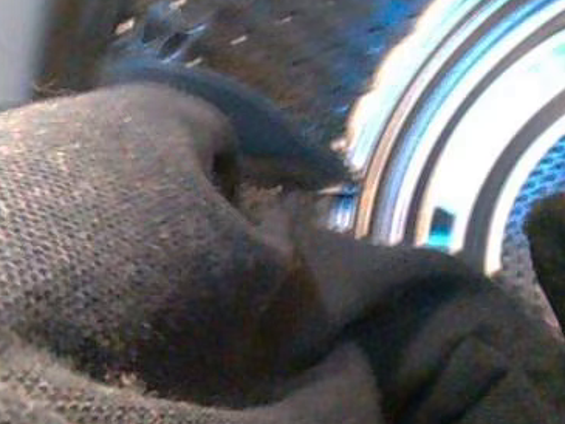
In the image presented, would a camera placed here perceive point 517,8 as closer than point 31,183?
No

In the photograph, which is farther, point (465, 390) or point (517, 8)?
point (517, 8)

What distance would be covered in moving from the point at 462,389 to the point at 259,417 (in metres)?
0.040

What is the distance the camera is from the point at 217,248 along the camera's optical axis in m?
0.066

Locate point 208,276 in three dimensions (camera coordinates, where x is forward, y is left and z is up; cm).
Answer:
(6.5, 0.8, -0.7)

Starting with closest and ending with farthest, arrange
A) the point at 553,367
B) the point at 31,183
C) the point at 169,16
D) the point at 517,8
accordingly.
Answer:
the point at 31,183
the point at 553,367
the point at 169,16
the point at 517,8

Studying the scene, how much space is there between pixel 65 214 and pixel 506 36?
53.8 cm

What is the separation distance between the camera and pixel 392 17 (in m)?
0.523

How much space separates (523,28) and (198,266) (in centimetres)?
53.2

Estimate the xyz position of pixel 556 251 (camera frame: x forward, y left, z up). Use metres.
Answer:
(0.088, -0.037, -0.005)

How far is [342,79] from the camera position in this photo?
1.773 feet

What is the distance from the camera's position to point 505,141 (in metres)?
0.542

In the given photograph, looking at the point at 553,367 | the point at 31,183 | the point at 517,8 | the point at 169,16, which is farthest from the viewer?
the point at 517,8

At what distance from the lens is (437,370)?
93 millimetres

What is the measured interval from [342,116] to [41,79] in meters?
0.334

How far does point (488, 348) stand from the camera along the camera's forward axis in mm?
93

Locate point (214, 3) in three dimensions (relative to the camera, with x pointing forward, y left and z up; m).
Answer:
(0.392, 0.043, 0.129)

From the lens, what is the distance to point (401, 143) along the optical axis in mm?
559

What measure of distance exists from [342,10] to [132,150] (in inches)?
17.75

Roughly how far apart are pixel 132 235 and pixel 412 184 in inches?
20.40

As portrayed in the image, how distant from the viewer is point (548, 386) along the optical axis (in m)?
0.091

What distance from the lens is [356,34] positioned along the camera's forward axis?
0.516 meters

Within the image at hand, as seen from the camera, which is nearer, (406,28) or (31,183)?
(31,183)
